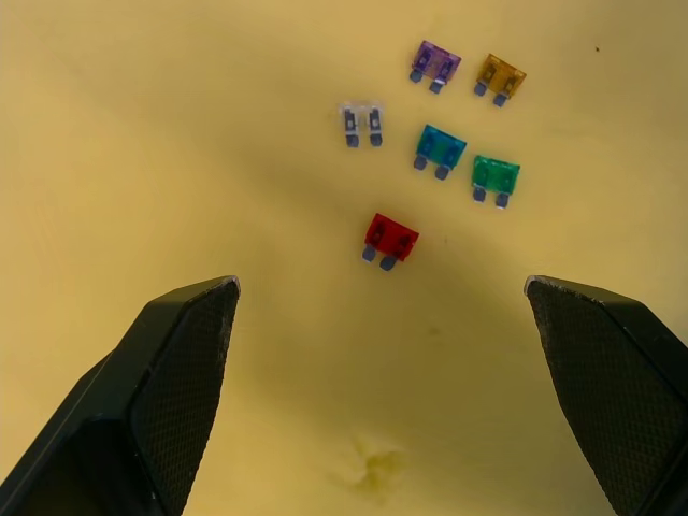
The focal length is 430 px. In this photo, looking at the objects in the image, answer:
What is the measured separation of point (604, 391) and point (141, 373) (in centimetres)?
7.7

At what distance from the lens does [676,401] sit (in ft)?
0.19

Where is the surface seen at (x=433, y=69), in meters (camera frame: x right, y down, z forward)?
(0.038, -0.080, 0.181)

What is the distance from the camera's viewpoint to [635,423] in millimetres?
67

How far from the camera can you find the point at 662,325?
0.07m

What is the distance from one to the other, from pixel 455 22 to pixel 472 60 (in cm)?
2.1

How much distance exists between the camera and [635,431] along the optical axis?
6.7cm

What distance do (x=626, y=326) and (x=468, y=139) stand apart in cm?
12.6

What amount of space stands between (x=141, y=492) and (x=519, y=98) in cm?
19.6

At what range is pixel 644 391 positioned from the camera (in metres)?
0.07

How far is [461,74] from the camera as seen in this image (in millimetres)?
185

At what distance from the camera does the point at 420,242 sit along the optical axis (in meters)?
0.17

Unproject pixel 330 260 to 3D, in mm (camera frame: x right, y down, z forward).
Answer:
(-6, 2, 171)

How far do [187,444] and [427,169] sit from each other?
0.14 meters

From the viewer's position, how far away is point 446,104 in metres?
0.18

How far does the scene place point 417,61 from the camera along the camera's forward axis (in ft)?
0.59

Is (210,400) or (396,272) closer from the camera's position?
(210,400)

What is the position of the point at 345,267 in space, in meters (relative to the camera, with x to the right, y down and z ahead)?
(0.000, 0.005, 0.171)

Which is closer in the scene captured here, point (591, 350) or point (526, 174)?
point (591, 350)

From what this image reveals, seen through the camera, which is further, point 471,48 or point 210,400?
point 471,48

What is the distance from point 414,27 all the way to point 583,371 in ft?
0.54
